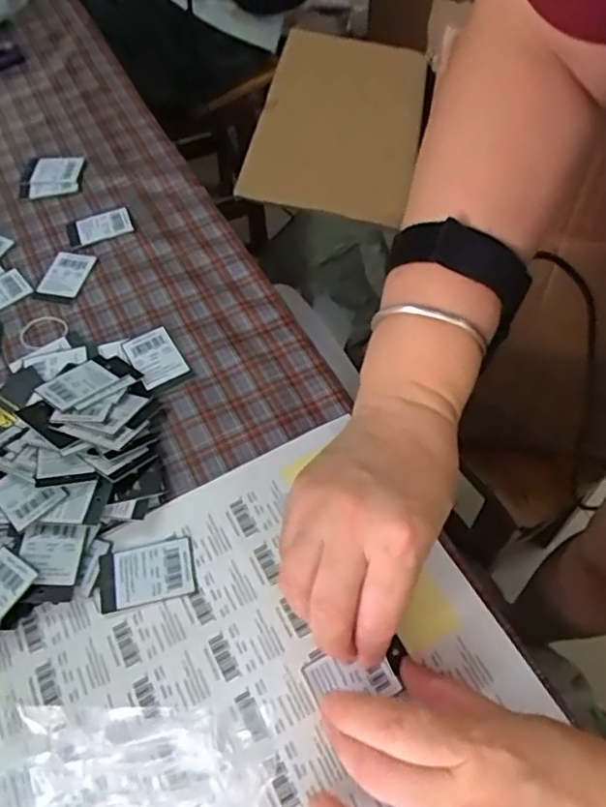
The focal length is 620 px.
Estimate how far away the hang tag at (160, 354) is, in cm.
40.6
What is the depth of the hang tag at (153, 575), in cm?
32.6
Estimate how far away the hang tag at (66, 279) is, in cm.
45.3
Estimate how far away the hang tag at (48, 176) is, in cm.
51.0
